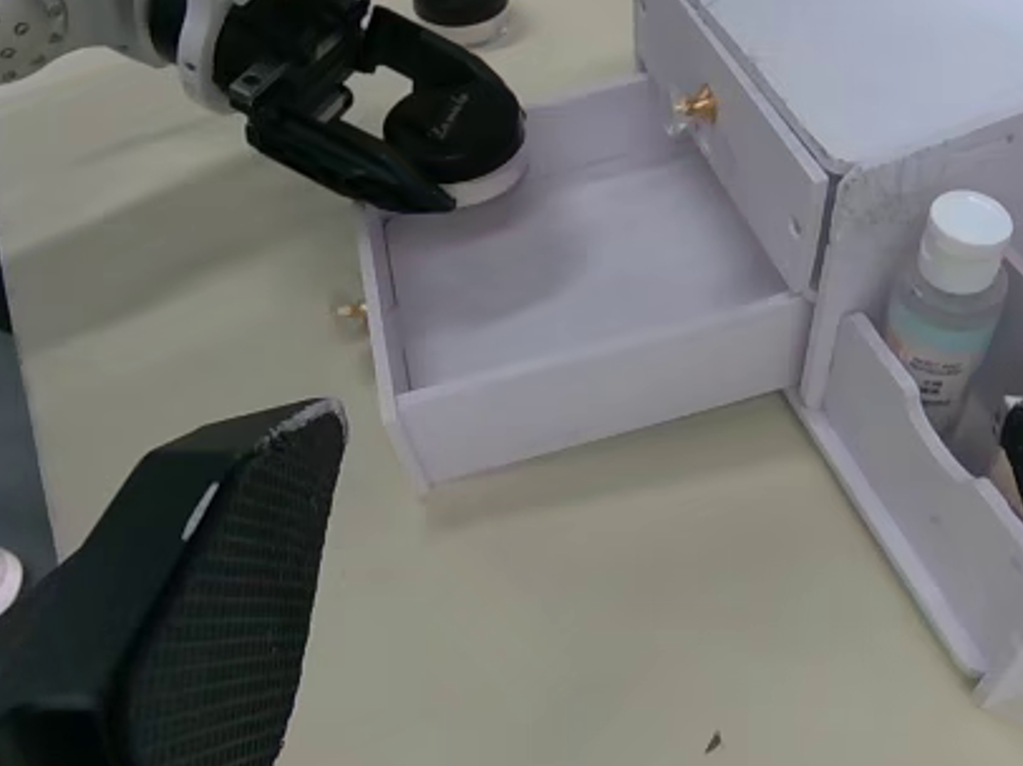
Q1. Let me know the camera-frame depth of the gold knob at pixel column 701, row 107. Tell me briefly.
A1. I'd estimate 341 mm.

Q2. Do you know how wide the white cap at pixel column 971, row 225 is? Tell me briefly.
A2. 21 mm, roughly.

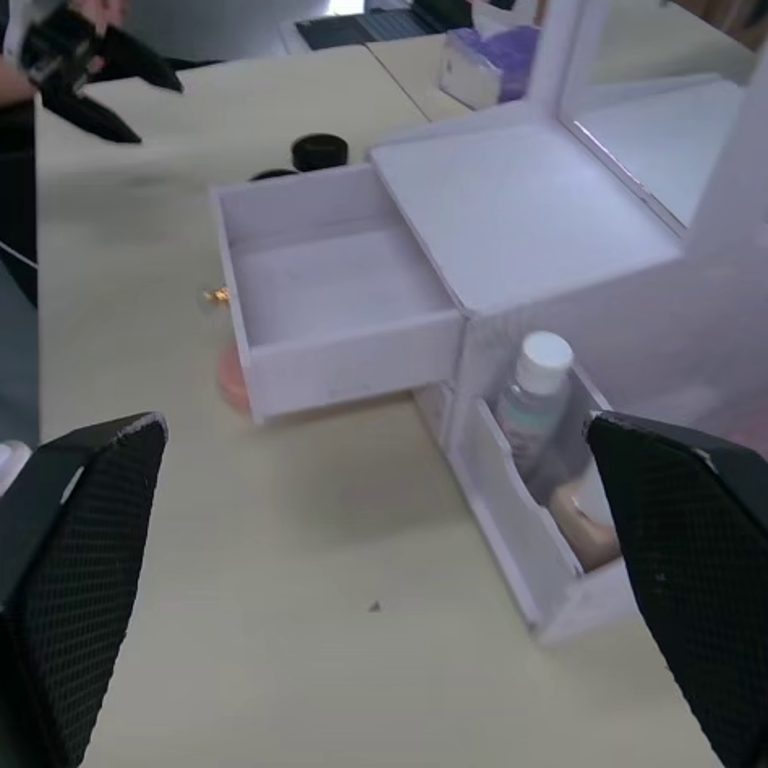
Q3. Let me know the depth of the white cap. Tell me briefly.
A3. I'd estimate 280 mm.

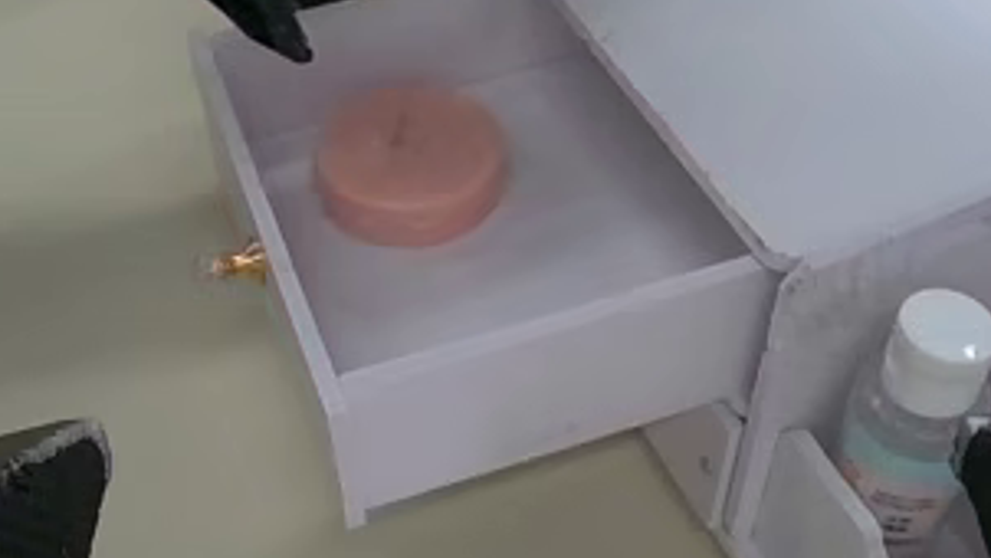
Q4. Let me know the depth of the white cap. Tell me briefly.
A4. I'd estimate 280 mm.

